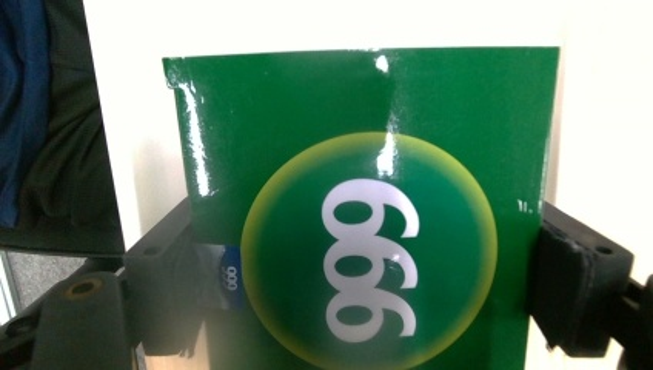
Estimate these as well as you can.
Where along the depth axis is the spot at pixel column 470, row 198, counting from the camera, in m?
0.071 m
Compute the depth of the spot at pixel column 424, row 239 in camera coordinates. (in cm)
7.2 cm
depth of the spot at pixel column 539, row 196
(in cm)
7.2 cm
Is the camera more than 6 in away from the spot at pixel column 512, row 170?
No
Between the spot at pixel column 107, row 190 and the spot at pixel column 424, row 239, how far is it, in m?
0.361 m
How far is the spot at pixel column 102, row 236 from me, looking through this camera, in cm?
43.0 cm
